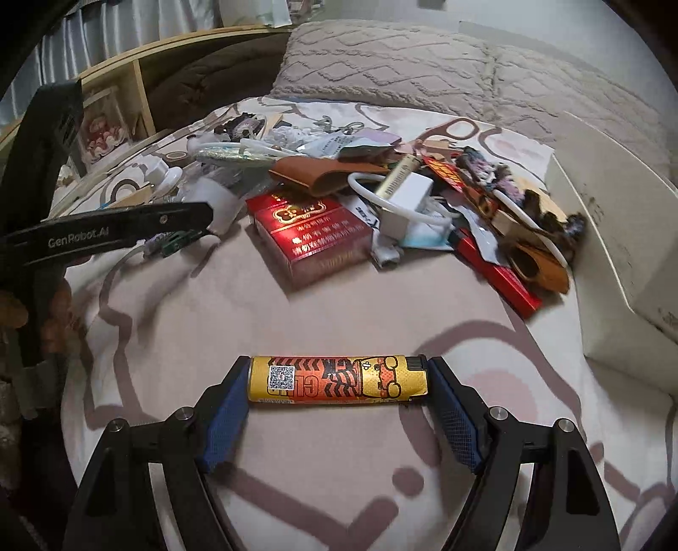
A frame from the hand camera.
<question>Which object, pixel (522,347) or pixel (229,176), has more distance to the camera?</question>
<answer>Pixel (229,176).</answer>
<question>Depth reading at pixel (159,315)? A rough figure will do.</question>
<answer>14 centimetres.</answer>
<question>I want the one farther from the camera, pixel (492,359) or pixel (156,433).</question>
<answer>Pixel (492,359).</answer>
<question>What depth would a depth sensor at the camera report for pixel (475,350)? A rough figure will do.</question>
<answer>12 centimetres.</answer>
<question>At what distance from the camera does pixel (507,475) appear? A rough figure will do.</question>
<answer>4 centimetres.</answer>
